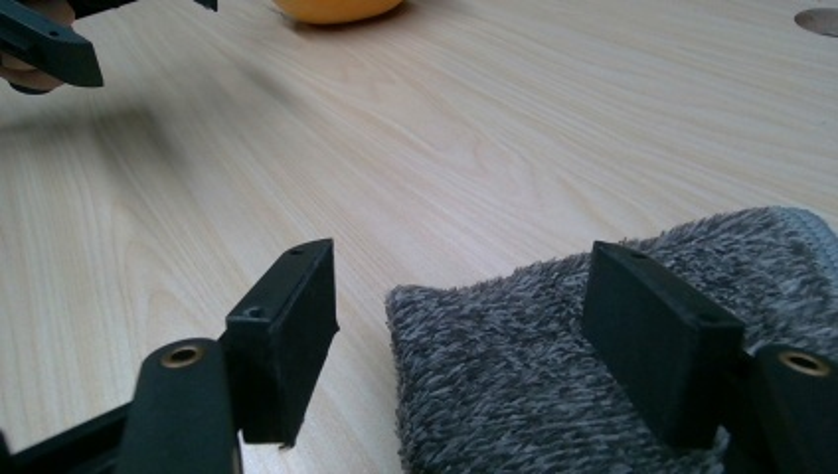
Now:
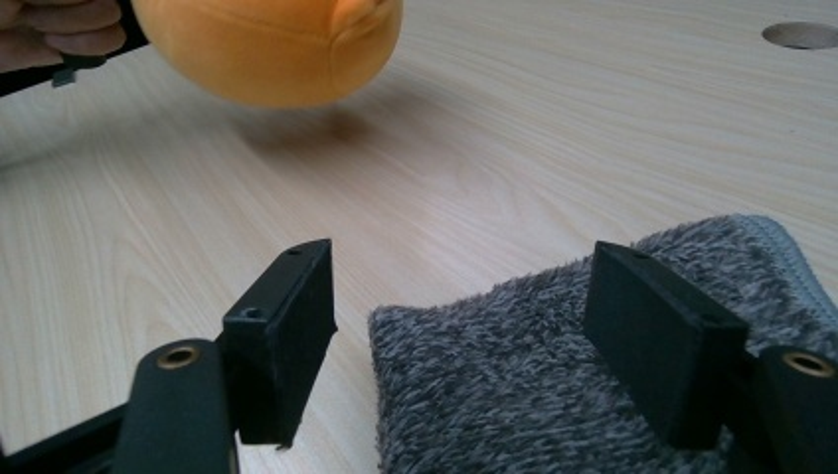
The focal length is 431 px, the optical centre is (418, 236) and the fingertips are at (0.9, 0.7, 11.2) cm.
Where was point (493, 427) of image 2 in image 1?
[519, 417]
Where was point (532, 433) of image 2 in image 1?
[561, 425]
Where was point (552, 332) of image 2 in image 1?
[578, 320]
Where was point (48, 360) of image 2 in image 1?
[46, 325]
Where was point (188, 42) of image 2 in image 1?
out of view
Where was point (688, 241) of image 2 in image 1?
[725, 233]
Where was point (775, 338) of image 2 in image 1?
[814, 338]
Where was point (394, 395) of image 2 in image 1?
[415, 380]
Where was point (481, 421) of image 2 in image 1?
[506, 410]
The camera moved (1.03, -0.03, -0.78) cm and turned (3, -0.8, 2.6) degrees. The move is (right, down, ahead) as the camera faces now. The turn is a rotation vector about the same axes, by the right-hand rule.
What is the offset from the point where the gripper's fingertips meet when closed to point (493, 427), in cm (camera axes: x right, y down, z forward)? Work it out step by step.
In image 1: (519, 417)
Lens distortion: small
Corrected for the turn = (519, 417) rotated by (-3, 0.8, -2.6) degrees = (537, 440)
Parallax in x = 537 - 493 = 44 px
Pixels from centre = 537 - 418 = 119 px
Depth = (focal length × move right - pixels from centre × move ahead) / parallax = (431 × 1.03 - 119 × (-0.78)) / 44 = (443.93 - (-92.82)) / 44 = 536.75 / 44 = 12.2 cm
Right of the camera = (x - centre x) × depth / focal length = (493 - 418) × 12.2 / 431 = 2.1 cm
Down from the camera = (y - centre y) × depth / focal length = (427 - 236) × 12.2 / 431 = 5.4 cm
Offset = (right, down, depth) - fingertips = (2.1, 5.4, 12.2) - (0.9, 0.7, 11.2) = (1.2, 4.7, 1.0) cm
Would closing now pinch that exact spot? no
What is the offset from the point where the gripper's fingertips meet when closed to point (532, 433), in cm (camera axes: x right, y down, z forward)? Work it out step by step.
In image 1: (561, 425)
Lens distortion: small
Corrected for the turn = (561, 425) rotated by (-3, 0.8, -2.6) degrees = (581, 446)
Parallax in x = 581 - 532 = 49 px
Pixels from centre = 581 - 418 = 163 px
Depth = (focal length × move right - pixels from centre × move ahead) / parallax = (431 × 1.03 - 163 × (-0.78)) / 49 = (443.93 - (-127.14)) / 49 = 571.07 / 49 = 11.7 cm
Right of the camera = (x - centre x) × depth / focal length = (532 - 418) × 11.7 / 431 = 3.1 cm
Down from the camera = (y - centre y) × depth / focal length = (433 - 236) × 11.7 / 431 = 5.3 cm
Offset = (right, down, depth) - fingertips = (3.1, 5.3, 11.7) - (0.9, 0.7, 11.2) = (2.2, 4.6, 0.5) cm
Would closing now pinch that exact spot? no
